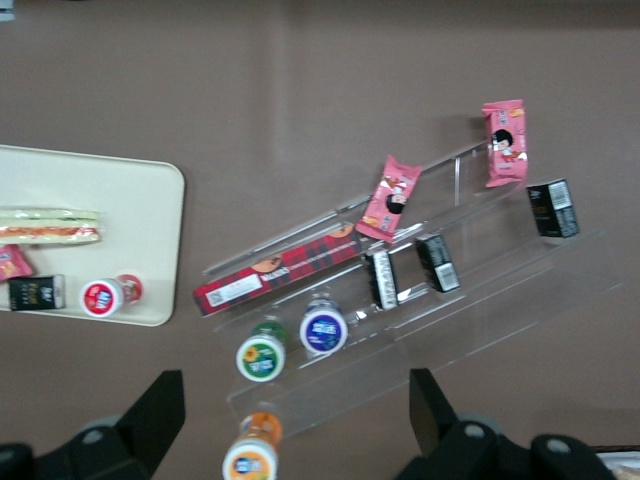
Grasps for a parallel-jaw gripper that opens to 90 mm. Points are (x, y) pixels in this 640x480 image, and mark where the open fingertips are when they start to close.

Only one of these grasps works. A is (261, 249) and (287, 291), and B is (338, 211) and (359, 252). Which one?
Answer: A

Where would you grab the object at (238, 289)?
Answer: [[270, 248], [288, 289]]

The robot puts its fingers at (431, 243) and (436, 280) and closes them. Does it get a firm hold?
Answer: No

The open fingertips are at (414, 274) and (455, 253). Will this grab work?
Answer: Yes

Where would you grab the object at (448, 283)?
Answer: [[416, 268], [451, 255]]

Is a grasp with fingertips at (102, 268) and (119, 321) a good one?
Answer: Yes

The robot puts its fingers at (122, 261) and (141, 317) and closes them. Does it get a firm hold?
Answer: No

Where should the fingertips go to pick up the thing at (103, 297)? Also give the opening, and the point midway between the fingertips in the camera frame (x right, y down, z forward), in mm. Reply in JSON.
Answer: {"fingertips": [[103, 271], [119, 318]], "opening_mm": 75, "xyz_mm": [-320, 82, 576]}

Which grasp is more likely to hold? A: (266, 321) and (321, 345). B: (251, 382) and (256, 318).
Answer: B

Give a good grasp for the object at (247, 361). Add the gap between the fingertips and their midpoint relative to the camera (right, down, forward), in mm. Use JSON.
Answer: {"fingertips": [[237, 338], [291, 364]], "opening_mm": 77, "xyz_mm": [-77, 142, 493]}

